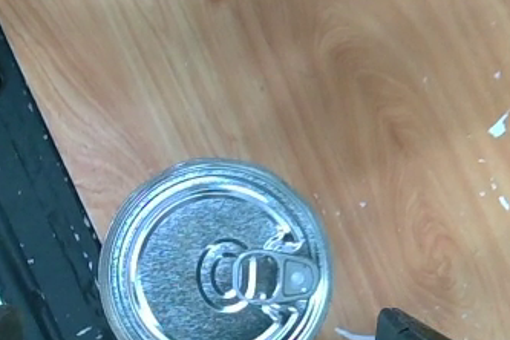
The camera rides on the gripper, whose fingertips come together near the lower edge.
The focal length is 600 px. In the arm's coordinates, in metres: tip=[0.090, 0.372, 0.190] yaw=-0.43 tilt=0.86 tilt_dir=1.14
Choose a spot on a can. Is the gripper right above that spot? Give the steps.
Can: pixel (215, 279)
Going straight down, the gripper lands at: (203, 297)
Offset right in the image ≈ 0.005 m
Offset up in the image ≈ 0.007 m
Image right, in the arm's axes = (cos(yaw), sin(yaw)) = (cos(-0.43), sin(-0.43)) = (0.909, -0.417)
Image up, in the arm's axes = (-sin(yaw), cos(yaw)) = (0.417, 0.909)
Move = offset right × image right + offset up × image up = 0.005 × (0.909, -0.417) + 0.007 × (0.417, 0.909) = (0.007, 0.004) m
New position = tip + move = (0.090, 0.372) + (0.007, 0.004) = (0.097, 0.376) m
Length of the move = √(0.007² + 0.004²) = 0.008 m
Lined up (within 0.02 m)? 0.008 < 0.02, so yes
